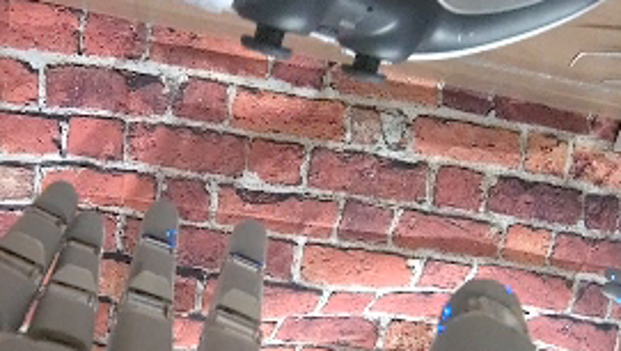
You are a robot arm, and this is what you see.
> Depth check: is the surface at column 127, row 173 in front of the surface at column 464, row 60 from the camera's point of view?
no
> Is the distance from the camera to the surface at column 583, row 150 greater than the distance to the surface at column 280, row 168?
yes
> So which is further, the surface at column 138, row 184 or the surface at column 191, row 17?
the surface at column 138, row 184
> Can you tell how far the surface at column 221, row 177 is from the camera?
~0.782 m
